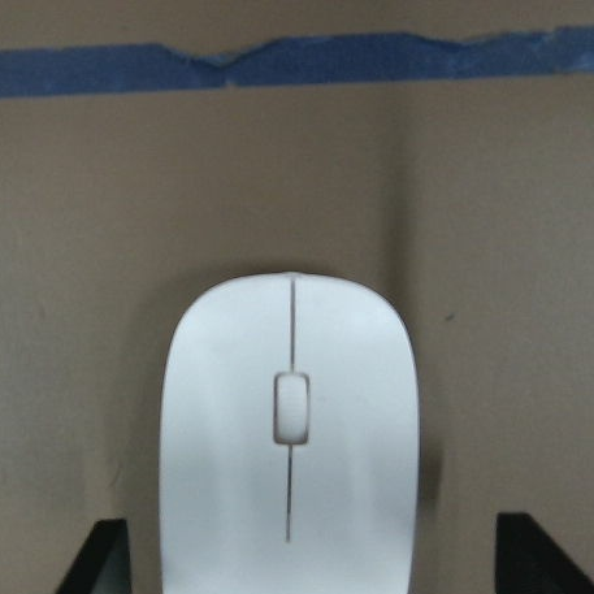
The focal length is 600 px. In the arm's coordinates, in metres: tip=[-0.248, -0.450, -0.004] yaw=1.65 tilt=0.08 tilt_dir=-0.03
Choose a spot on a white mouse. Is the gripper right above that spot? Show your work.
White mouse: at (287, 456)
Going straight down, the gripper lands at: (308, 529)
Gap right in the image ≈ -0.006 m
Gap up in the image ≈ 0.029 m
Image right, in the arm's axes = (cos(yaw), sin(yaw)) = (cos(1.65), sin(1.65)) = (-0.079, 0.997)
Image up, in the arm's axes = (-sin(yaw), cos(yaw)) = (-0.997, -0.079)
Move = gap right × image right + gap up × image up = -0.006 × (-0.079, 0.997) + 0.029 × (-0.997, -0.079) = (-0.028, -0.008) m
Goal = tip + move = (-0.248, -0.450) + (-0.028, -0.008) = (-0.276, -0.458) m
Length of the move = √((-0.028)² + (-0.008)²) = 0.029 m
Lined up (within 0.02 m)? 0.029 ≥ 0.02, so no
